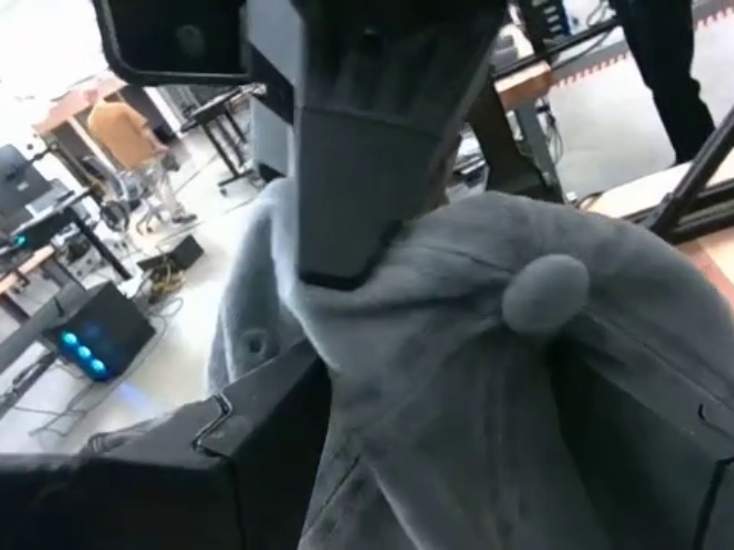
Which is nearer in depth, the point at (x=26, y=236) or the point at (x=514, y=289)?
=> The point at (x=514, y=289)
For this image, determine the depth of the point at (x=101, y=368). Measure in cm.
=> 334 cm
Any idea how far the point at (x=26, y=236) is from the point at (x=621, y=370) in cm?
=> 443 cm
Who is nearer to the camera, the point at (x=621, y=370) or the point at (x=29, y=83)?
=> The point at (x=621, y=370)
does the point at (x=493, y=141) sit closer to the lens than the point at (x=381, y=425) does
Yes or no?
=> No
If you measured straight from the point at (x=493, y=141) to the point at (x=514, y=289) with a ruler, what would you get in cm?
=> 51 cm
